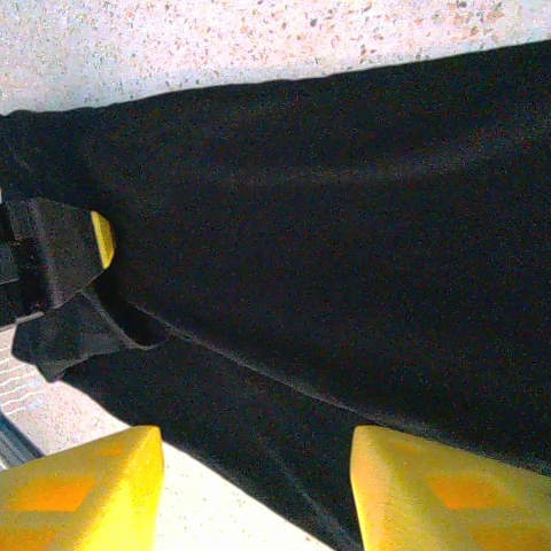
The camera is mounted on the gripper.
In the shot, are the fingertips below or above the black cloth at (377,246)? below
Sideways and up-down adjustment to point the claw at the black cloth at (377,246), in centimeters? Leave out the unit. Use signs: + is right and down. [+4.9, -0.5]
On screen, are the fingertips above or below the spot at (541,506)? above
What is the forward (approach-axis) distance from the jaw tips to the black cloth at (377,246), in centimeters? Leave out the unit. 9.9
